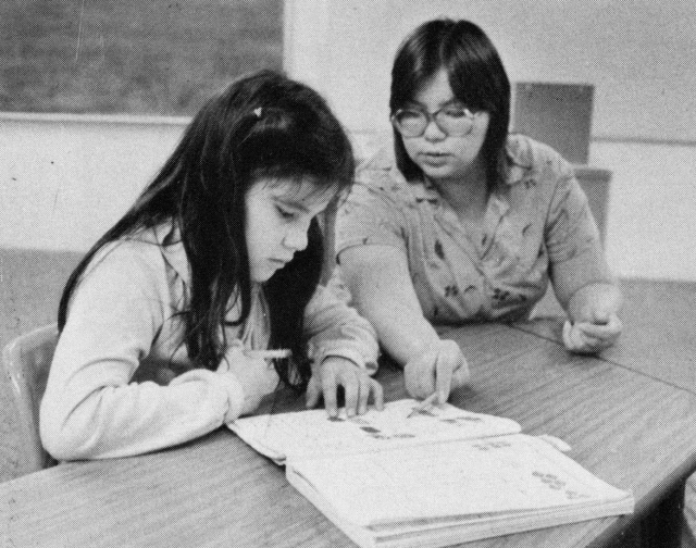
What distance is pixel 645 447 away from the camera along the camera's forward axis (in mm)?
1034

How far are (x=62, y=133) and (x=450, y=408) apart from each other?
3.74 m

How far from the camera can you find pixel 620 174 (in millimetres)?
4371

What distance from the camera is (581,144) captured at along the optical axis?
11.2 ft

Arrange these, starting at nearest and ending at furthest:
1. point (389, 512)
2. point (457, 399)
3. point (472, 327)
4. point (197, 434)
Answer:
point (389, 512) < point (197, 434) < point (457, 399) < point (472, 327)

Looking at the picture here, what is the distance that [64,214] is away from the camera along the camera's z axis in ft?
14.4

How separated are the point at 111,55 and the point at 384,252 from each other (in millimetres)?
3062

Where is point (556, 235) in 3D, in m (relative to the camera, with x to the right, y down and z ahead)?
(0.46, -0.08, 1.73)

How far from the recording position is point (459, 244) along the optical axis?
1685 millimetres

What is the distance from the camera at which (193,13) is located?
13.6 feet

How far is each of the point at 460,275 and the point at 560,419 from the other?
596 mm

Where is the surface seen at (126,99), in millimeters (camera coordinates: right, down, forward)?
(-1180, -931, 4215)

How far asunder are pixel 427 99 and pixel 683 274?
11.1ft

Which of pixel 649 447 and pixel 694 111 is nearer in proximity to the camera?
pixel 649 447

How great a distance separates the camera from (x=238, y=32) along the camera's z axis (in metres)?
4.17

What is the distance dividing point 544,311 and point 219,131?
2.71 m

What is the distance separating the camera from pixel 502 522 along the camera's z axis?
2.53ft

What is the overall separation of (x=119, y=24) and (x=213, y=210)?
3.32 meters

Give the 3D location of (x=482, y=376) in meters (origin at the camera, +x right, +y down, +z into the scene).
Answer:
(0.22, 0.17, 1.31)

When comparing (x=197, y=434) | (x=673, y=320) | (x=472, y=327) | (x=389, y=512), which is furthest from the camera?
(x=673, y=320)

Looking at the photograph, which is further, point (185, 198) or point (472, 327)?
point (472, 327)

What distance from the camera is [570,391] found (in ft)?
4.09

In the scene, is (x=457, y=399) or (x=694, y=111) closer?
(x=457, y=399)
